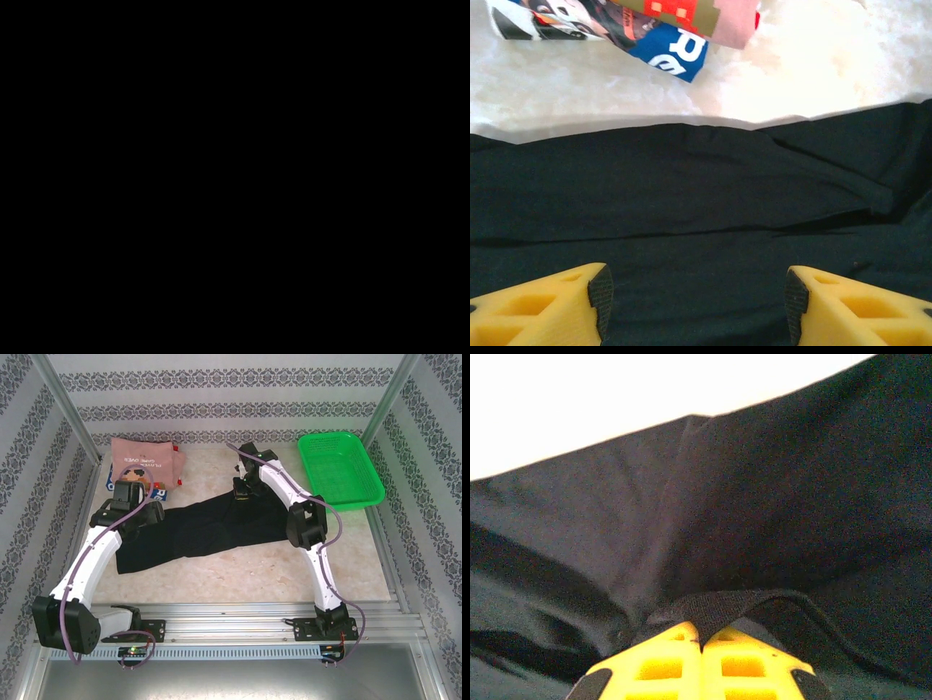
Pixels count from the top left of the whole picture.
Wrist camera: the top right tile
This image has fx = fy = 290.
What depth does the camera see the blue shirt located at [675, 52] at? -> Around 0.262 m
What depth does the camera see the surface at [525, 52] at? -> Around 0.276 m
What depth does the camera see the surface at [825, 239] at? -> Around 0.293 m
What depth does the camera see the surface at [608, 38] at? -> Around 0.248 m
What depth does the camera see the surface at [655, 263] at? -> Around 0.257 m
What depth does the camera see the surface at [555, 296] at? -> Around 0.070 m
